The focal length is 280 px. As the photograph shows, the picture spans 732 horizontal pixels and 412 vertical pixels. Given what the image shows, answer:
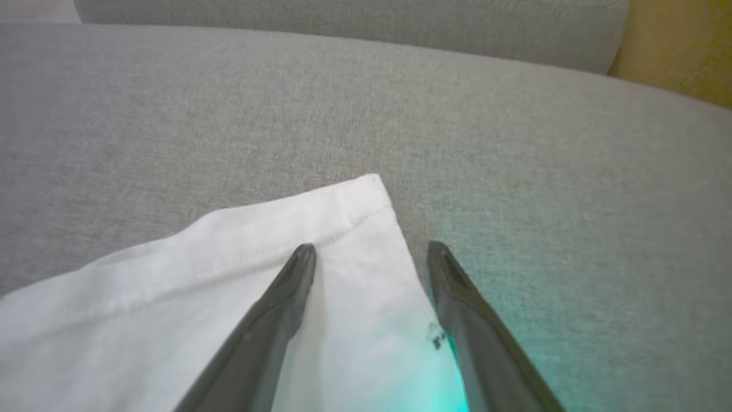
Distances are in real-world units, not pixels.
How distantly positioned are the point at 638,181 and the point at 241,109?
187mm

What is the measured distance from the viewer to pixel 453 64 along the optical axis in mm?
155

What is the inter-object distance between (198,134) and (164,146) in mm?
16

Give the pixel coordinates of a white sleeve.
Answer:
[171,286]

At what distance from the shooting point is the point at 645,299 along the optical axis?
10.1 cm

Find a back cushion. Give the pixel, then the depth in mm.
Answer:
[343,17], 244 mm

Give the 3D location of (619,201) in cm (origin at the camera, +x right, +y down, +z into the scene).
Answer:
(11.0, -1.3, 11.9)

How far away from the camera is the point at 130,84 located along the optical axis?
135 mm

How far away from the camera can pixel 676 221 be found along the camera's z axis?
0.116m

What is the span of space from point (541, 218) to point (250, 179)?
0.397 ft

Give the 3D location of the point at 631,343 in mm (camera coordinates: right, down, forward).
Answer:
(94, 40, 96)

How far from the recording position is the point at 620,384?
0.092 metres

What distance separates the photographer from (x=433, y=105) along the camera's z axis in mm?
139

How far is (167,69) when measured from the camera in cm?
14.0

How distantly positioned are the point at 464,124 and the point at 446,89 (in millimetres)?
24

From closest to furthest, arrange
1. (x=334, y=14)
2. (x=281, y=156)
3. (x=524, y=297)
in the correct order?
(x=524, y=297) → (x=281, y=156) → (x=334, y=14)

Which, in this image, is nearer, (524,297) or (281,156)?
(524,297)

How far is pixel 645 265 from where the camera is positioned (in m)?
0.106
